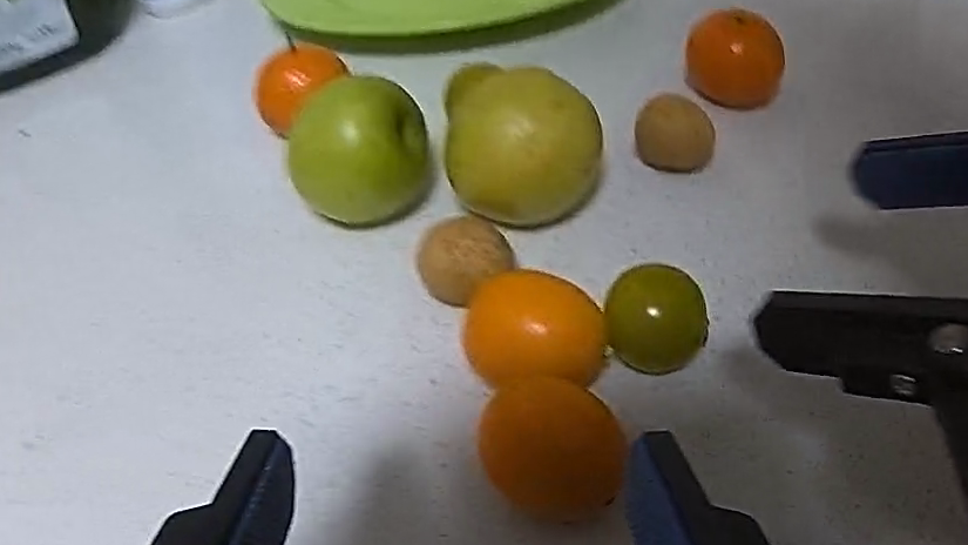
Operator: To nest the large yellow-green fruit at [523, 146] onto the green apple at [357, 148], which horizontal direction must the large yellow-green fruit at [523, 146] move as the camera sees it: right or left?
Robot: Left
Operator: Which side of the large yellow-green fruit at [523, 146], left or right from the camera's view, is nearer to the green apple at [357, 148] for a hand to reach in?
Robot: Left
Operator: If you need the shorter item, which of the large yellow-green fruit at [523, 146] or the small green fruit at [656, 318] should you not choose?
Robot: The large yellow-green fruit
